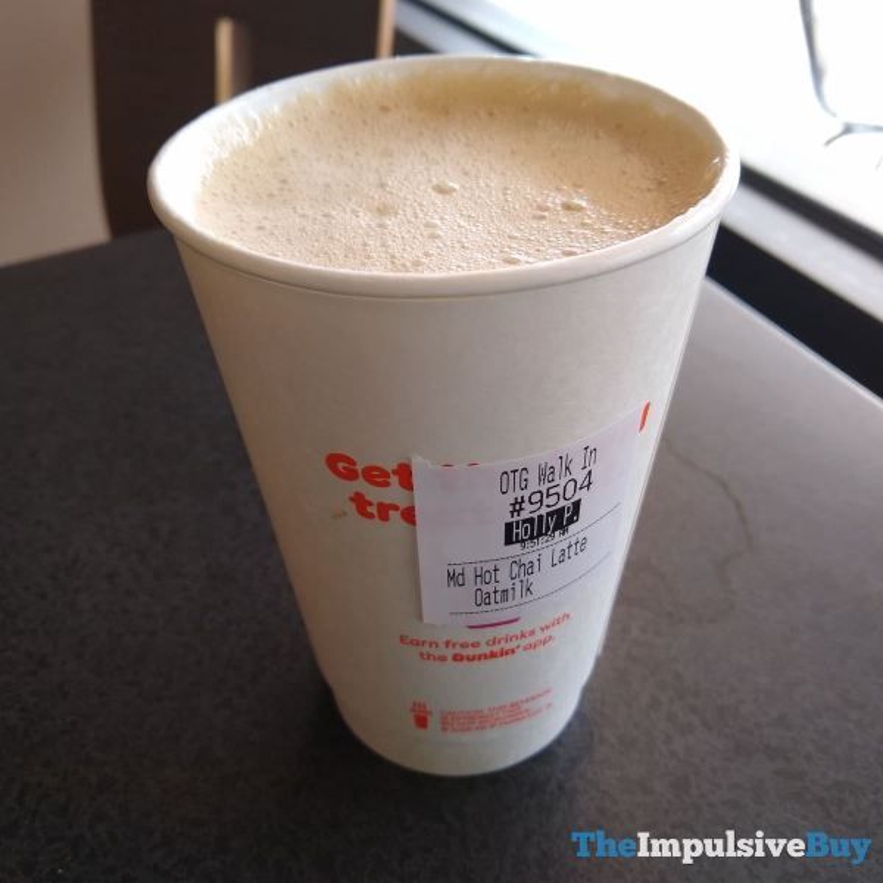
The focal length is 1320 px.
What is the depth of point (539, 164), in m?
0.257
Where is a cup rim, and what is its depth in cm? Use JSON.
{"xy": [430, 280], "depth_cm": 19.8}
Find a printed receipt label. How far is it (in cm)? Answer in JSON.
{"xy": [521, 526], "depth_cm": 23.0}
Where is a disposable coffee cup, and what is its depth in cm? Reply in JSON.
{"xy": [461, 433], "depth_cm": 21.8}
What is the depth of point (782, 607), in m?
0.329
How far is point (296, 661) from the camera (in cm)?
32.0
